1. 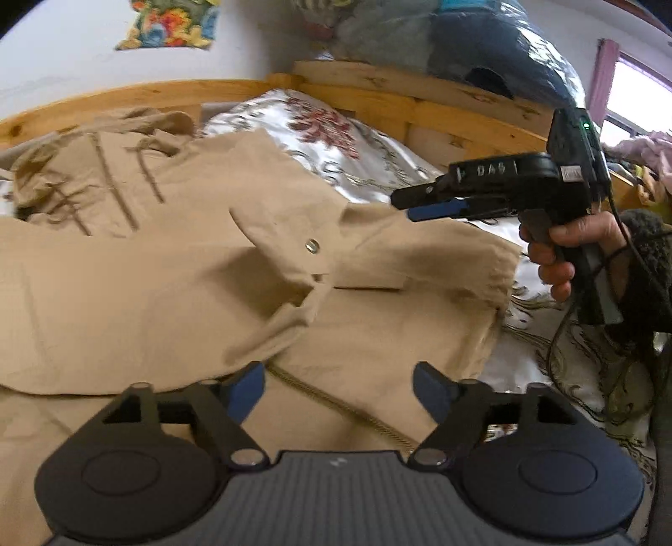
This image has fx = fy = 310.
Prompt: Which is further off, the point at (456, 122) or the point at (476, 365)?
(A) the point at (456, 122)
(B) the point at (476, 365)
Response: A

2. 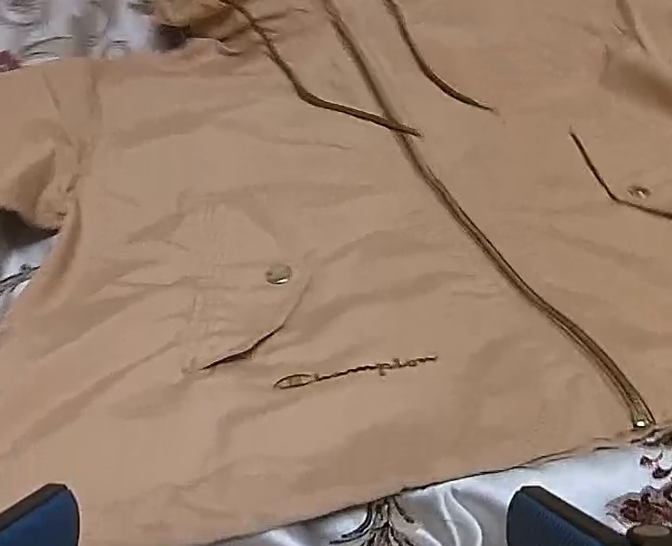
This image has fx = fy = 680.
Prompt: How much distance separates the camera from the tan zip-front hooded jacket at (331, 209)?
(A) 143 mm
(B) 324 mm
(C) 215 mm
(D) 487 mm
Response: D

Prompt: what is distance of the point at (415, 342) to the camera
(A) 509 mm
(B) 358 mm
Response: B

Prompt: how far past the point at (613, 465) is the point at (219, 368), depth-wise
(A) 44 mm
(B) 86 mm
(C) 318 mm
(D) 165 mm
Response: B

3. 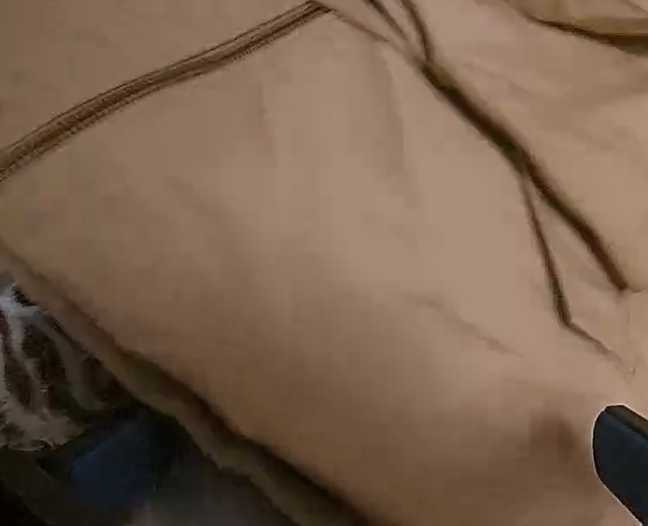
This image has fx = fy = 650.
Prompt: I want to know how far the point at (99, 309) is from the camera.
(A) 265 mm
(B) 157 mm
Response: B

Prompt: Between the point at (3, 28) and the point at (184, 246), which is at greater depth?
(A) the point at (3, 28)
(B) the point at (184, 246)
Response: A

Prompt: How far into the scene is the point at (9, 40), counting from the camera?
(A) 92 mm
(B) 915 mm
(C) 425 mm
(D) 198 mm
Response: D

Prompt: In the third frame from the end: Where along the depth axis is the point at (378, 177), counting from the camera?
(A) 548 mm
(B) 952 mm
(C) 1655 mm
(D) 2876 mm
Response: A

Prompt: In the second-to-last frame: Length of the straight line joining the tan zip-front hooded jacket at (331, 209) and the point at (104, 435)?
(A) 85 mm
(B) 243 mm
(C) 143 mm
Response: B

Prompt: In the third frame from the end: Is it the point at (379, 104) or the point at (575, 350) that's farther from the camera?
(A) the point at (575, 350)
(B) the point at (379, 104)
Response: B

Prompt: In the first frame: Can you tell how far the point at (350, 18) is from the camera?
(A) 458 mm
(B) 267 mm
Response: A

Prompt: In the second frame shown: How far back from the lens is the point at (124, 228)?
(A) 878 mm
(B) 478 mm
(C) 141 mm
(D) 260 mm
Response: B

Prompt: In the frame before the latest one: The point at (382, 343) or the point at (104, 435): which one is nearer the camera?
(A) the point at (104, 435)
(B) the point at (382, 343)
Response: A

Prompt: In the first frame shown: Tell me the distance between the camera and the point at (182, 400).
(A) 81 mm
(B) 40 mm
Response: A

